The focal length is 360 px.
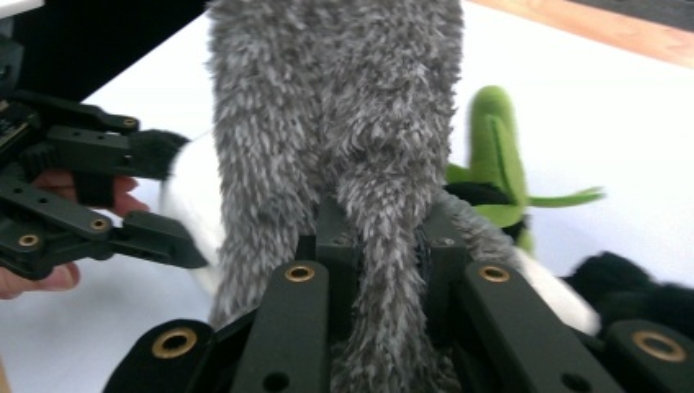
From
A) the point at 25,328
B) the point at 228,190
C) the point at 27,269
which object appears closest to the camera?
the point at 228,190

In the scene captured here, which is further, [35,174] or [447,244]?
[35,174]

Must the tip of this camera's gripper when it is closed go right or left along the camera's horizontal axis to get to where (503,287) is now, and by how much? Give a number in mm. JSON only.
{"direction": "right", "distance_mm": 21}

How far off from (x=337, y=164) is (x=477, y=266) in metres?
0.042

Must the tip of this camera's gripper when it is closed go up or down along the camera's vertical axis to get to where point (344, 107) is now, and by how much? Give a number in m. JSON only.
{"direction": "up", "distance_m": 0.030}

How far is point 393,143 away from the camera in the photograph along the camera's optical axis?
0.288ft

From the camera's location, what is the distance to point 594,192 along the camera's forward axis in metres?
0.233

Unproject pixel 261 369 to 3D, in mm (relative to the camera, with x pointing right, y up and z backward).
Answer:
(-12, -24, -49)

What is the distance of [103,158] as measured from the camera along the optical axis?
0.590 ft

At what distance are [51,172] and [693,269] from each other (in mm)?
351

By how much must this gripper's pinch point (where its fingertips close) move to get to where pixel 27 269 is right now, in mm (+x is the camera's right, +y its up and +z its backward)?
(-132, -22, -23)

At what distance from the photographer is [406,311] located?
76mm

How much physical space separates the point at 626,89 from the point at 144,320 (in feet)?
1.304

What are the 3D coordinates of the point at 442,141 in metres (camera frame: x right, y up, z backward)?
(0.025, 0.014, -0.093)

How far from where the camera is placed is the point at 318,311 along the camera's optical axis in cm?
6.0

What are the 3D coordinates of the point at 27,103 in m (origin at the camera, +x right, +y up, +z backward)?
(-0.152, 0.044, -0.168)

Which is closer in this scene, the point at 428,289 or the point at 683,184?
the point at 428,289

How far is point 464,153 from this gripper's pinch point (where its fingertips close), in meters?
0.181

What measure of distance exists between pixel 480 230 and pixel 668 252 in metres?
0.189

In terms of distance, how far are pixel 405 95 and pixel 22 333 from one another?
34.9 centimetres

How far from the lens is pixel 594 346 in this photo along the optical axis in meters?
0.060

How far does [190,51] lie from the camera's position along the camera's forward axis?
0.412 metres

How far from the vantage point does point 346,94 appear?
0.093 metres

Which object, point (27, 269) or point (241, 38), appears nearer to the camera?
point (241, 38)

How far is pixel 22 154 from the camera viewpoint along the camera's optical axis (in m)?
0.158

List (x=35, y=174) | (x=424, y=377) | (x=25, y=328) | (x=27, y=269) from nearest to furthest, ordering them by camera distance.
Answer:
(x=424, y=377), (x=27, y=269), (x=35, y=174), (x=25, y=328)

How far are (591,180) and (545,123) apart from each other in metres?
0.055
